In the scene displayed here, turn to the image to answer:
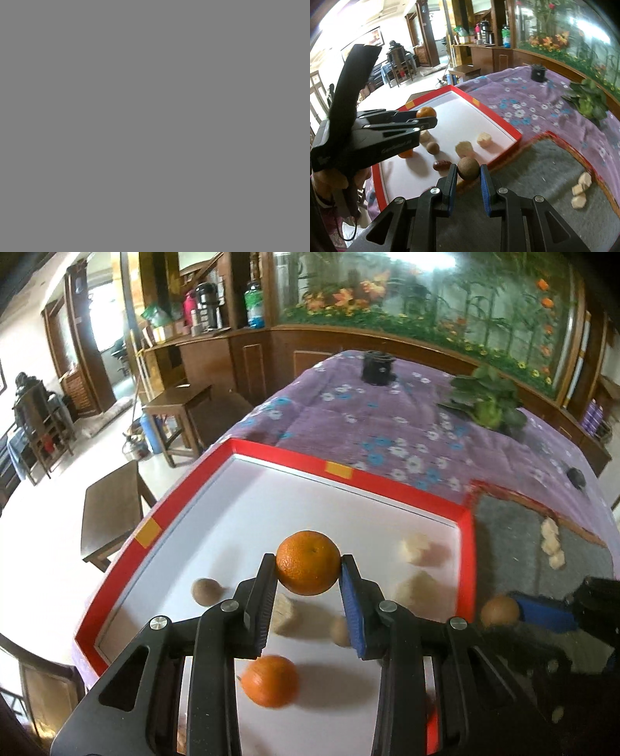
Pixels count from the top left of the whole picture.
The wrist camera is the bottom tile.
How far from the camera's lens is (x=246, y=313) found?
3.502 feet

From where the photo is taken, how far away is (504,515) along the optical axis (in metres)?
0.20

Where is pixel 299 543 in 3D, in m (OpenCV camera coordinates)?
(-0.004, 0.018, 0.112)

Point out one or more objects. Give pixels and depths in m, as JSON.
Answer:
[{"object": "orange", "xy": [309, 563], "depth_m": 0.106}, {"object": "red-rimmed white tray", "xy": [467, 547], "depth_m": 0.169}]

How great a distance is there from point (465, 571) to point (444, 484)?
12.0 cm

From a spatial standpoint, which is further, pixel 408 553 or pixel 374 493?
pixel 374 493

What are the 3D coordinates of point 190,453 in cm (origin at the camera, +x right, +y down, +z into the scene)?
(-74.2, -32.9, 136.1)

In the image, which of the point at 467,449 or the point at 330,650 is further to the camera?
the point at 467,449

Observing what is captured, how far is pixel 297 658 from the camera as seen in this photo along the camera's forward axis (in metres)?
0.13

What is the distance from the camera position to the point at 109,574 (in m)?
0.14

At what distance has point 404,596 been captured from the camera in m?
0.14

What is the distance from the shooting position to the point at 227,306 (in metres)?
1.03

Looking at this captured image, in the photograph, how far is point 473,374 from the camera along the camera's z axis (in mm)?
295

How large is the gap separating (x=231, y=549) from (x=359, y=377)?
434mm

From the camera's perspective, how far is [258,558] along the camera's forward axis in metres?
0.18

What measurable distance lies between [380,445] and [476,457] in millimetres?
151

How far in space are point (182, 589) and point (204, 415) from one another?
1172mm

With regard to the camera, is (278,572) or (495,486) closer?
(278,572)
